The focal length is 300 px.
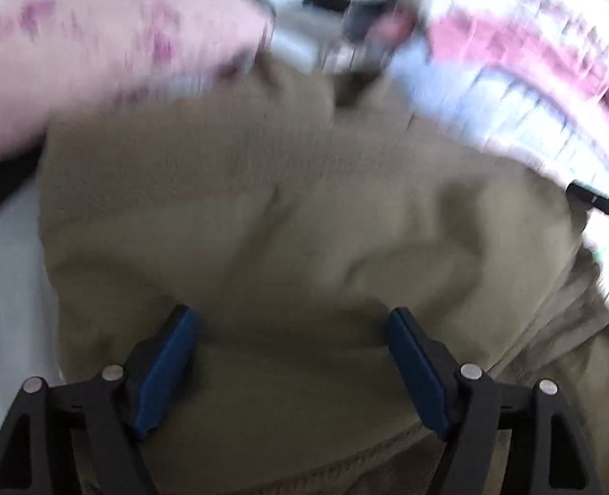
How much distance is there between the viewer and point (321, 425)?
95 mm

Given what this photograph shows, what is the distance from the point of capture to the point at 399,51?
1.133ft

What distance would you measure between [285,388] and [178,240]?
0.074m

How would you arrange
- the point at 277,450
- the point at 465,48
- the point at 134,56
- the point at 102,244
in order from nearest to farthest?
1. the point at 277,450
2. the point at 102,244
3. the point at 134,56
4. the point at 465,48

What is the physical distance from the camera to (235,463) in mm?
83

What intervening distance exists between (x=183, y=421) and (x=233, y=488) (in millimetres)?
30

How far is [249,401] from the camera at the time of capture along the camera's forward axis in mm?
97

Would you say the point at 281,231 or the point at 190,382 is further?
the point at 281,231

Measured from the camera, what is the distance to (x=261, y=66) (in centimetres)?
24.4

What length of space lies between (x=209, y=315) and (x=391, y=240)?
0.287ft

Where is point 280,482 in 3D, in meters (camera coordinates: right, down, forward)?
(-0.008, 0.082, 0.082)

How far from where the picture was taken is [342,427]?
0.313 feet

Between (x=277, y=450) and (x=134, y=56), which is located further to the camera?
(x=134, y=56)

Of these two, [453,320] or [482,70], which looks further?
[482,70]

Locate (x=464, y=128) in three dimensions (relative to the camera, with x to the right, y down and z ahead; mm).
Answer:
(270, -198, 429)

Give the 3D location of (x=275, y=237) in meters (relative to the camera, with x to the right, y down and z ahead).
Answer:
(-0.012, -0.004, 0.128)

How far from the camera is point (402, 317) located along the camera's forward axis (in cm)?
10.4

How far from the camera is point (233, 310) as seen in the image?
114 mm

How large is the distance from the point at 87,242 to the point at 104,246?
0.010 metres

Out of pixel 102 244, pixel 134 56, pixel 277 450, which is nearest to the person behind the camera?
pixel 277 450

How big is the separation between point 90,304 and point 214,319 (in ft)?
0.180

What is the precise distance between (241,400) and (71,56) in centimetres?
24.3

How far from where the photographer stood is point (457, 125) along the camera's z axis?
16.83 inches
